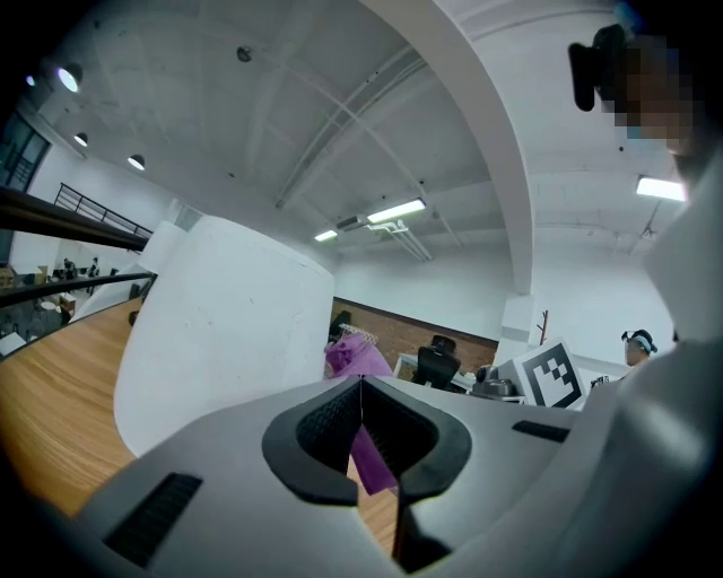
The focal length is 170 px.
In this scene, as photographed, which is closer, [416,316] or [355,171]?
[355,171]

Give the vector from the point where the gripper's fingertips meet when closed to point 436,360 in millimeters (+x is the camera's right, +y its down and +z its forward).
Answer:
(894, 764, 1736)

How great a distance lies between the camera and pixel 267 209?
5065 millimetres

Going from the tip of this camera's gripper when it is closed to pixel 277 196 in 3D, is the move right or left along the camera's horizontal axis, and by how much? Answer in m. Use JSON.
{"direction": "left", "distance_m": 2.504}

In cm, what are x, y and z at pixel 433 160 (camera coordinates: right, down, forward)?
(107.5, -194.4, 204.8)

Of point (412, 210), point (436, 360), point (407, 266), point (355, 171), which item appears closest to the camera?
point (436, 360)

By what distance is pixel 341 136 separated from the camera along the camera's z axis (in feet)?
6.652

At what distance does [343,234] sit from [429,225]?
6.893ft

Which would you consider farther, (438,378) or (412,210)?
(412,210)

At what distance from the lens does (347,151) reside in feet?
8.001

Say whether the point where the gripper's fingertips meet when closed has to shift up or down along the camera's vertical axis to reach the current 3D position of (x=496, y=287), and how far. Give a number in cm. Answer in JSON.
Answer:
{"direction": "up", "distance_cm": 13.4}

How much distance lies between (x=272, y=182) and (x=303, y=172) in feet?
4.574

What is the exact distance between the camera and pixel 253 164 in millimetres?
3381

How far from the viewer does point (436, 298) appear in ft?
10.936

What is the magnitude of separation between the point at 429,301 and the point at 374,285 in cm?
175.7

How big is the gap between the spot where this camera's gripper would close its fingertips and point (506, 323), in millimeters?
2895

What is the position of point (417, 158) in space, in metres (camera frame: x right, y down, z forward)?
(0.859, -2.020, 2.124)

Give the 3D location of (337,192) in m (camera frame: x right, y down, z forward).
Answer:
(-0.545, -2.333, 3.644)

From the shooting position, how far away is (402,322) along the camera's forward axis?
148.04 inches

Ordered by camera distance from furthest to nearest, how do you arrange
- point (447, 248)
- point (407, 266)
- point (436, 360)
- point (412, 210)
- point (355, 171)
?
point (407, 266) → point (447, 248) → point (355, 171) → point (412, 210) → point (436, 360)

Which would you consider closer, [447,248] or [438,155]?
[438,155]

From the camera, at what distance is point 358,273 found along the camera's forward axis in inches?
214.61

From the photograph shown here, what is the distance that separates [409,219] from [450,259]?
3.998ft

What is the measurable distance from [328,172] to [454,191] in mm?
2461

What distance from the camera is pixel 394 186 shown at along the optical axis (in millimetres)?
2863

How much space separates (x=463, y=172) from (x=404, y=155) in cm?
91.7

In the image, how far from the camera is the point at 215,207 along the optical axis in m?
4.160
